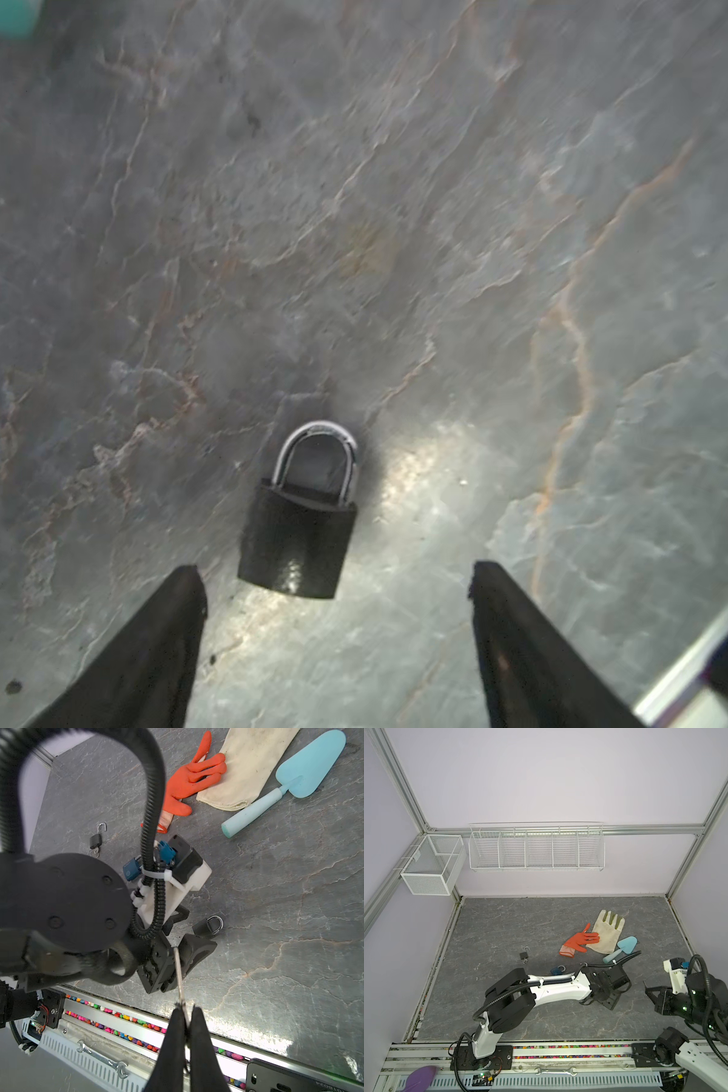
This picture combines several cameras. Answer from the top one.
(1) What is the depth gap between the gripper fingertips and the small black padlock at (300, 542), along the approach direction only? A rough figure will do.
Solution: Roughly 3 cm
